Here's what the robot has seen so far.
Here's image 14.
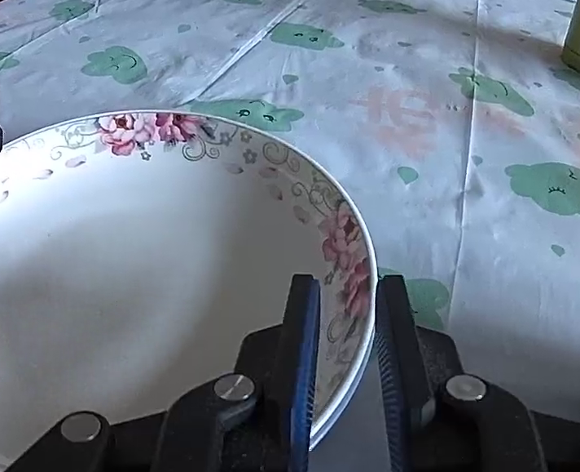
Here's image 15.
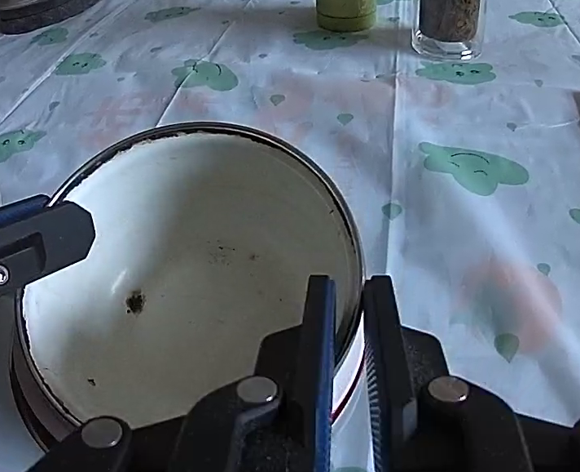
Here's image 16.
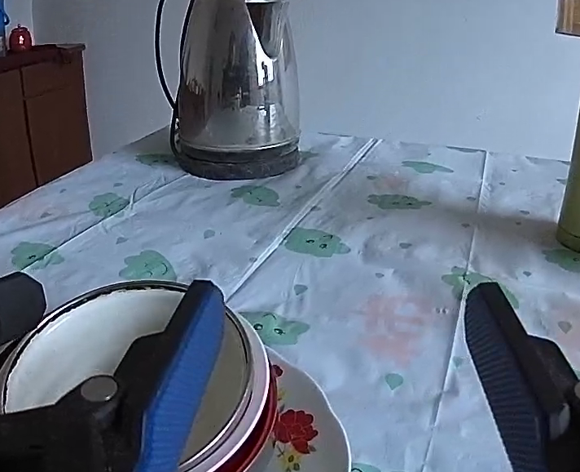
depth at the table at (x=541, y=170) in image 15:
28 cm
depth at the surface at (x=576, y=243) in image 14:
22 cm
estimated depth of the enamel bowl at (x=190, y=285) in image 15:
18 cm
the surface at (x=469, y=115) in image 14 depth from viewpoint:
30 cm
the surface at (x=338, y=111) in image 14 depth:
30 cm
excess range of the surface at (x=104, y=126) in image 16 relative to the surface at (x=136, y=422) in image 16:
232 cm
